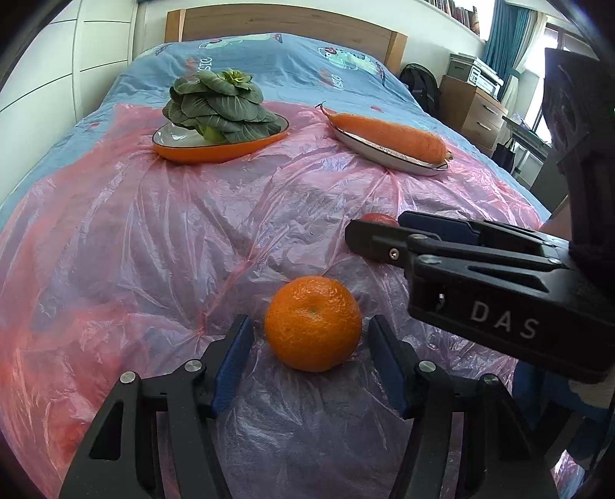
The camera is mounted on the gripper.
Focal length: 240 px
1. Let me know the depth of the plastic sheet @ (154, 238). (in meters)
0.13 m
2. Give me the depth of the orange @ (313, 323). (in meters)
0.09 m
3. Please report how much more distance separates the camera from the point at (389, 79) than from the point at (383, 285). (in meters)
0.76 m
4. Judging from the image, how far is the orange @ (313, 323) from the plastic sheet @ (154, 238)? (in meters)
0.11 m
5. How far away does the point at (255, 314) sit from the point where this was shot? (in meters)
0.11 m
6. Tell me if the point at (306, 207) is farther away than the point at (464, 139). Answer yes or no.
no
